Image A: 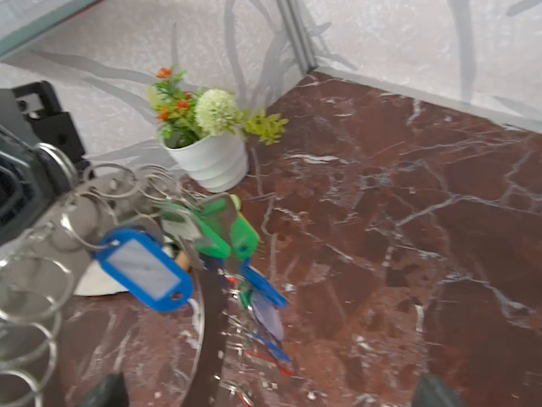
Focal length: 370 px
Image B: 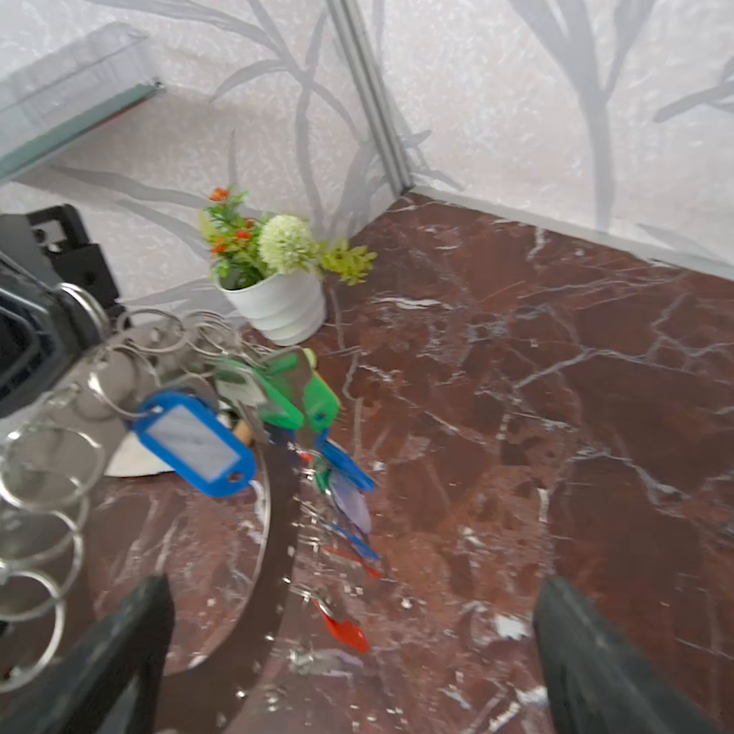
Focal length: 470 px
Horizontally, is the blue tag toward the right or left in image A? left
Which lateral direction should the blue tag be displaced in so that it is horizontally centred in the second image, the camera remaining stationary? right
